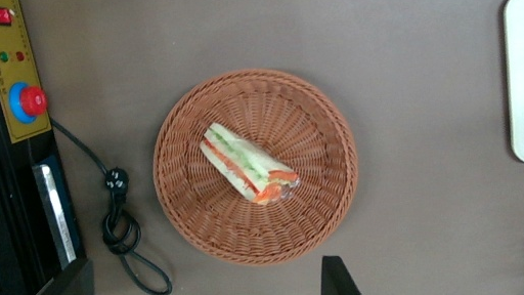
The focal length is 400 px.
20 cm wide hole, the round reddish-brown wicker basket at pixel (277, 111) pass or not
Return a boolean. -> False
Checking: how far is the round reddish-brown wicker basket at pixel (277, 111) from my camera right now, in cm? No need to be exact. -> 58
